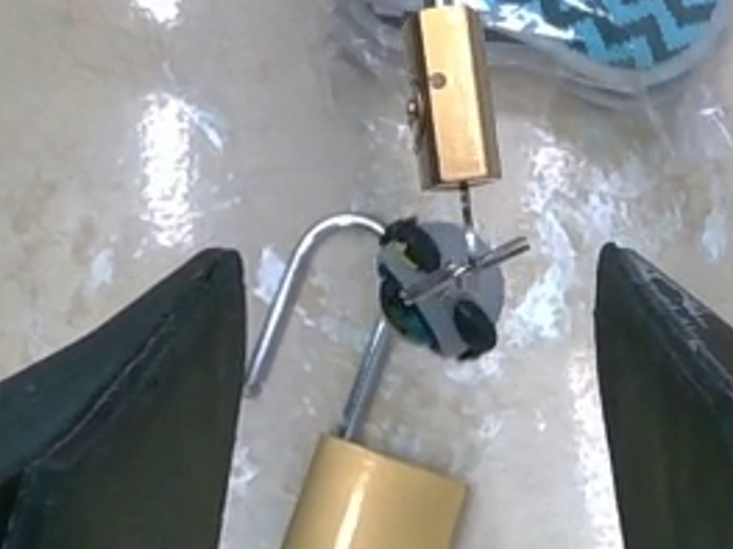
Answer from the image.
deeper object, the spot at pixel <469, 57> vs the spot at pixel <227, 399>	the spot at pixel <469, 57>
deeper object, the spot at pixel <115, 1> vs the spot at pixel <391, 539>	the spot at pixel <115, 1>
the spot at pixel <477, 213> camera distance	17 inches
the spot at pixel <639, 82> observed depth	15 inches
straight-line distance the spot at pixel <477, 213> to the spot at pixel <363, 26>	3 inches
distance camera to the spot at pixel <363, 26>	16 inches
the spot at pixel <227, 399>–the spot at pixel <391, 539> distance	11 inches
